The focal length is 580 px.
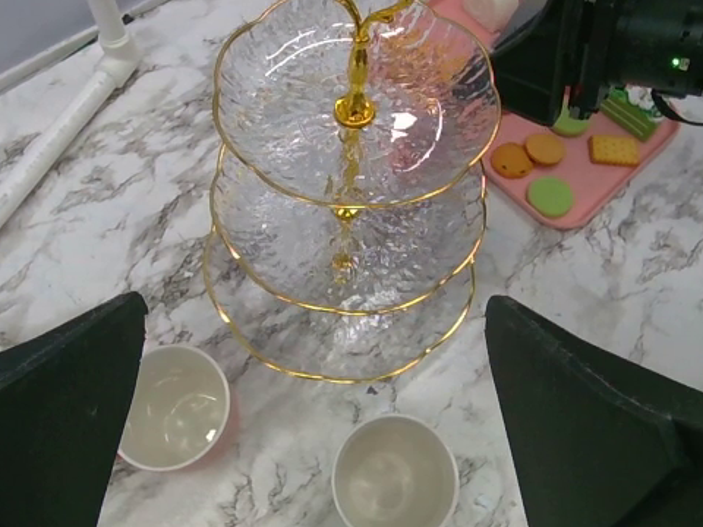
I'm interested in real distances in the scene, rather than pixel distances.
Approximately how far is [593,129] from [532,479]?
570mm

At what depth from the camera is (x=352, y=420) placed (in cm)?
48.2

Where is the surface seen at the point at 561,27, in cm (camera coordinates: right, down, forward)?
(12.5, -14.1, 33.6)

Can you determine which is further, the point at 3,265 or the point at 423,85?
the point at 3,265

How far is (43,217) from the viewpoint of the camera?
1.780ft

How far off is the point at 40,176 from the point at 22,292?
117mm

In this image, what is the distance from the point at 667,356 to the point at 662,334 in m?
0.020

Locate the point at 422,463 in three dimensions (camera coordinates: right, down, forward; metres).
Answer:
(0.052, 0.147, 0.432)

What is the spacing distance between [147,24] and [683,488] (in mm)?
712

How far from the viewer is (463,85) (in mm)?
320

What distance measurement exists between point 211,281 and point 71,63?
1.038ft

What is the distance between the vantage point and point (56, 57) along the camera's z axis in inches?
25.08

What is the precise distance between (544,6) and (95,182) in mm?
438

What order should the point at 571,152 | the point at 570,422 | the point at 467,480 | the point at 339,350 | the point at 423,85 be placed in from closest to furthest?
the point at 570,422, the point at 423,85, the point at 467,480, the point at 339,350, the point at 571,152

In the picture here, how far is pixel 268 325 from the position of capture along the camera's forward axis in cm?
51.1

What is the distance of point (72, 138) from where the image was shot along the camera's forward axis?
56.8 centimetres

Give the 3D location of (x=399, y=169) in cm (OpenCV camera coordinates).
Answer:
(2.6, -5.2, 31.2)

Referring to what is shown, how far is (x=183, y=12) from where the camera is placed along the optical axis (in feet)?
2.160

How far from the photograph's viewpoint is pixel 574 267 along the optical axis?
0.546m

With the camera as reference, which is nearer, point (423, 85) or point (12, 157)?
point (423, 85)

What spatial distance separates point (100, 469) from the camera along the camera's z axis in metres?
0.122

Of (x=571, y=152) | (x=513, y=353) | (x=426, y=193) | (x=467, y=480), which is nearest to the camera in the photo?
(x=513, y=353)
